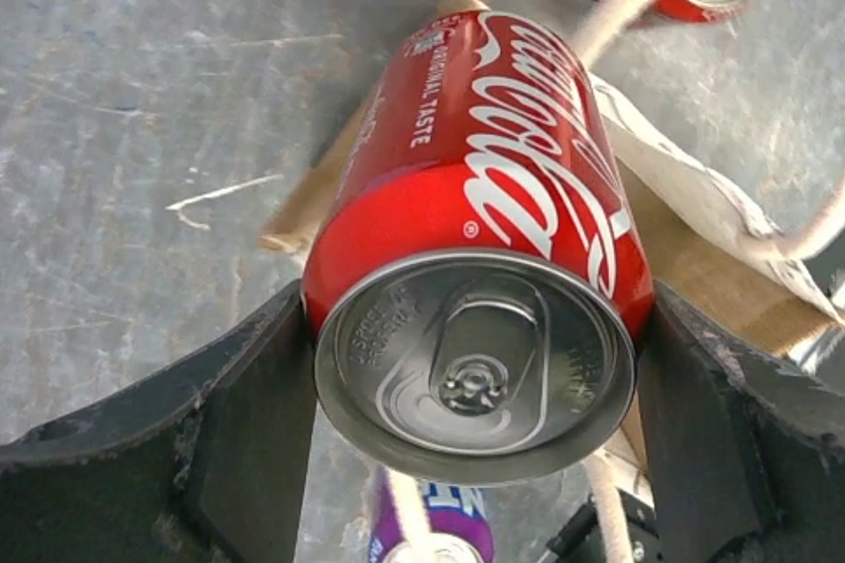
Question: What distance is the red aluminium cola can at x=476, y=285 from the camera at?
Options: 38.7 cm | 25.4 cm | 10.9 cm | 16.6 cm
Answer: 10.9 cm

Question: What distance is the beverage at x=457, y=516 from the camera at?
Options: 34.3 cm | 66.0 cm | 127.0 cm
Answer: 34.3 cm

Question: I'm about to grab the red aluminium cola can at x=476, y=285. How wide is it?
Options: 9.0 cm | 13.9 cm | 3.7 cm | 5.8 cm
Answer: 5.8 cm

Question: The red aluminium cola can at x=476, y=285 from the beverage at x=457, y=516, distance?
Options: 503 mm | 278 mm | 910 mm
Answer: 278 mm

